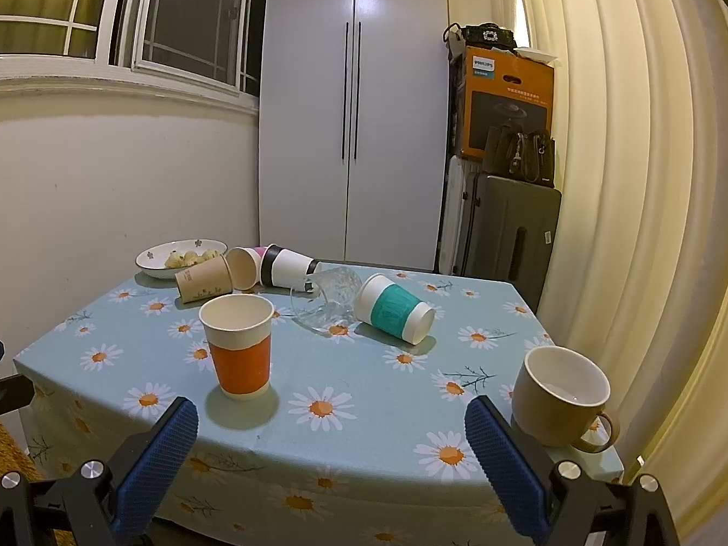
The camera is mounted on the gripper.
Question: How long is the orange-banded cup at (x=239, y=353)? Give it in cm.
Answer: 10.7 cm

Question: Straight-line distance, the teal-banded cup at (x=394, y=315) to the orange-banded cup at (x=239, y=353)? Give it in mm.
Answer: 207 mm

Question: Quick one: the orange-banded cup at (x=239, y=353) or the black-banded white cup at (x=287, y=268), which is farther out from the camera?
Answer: The black-banded white cup

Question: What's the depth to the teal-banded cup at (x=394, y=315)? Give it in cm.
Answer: 41.5 cm

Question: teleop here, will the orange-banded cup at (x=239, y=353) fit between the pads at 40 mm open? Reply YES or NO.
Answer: NO

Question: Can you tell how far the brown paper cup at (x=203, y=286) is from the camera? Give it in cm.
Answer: 50.6 cm

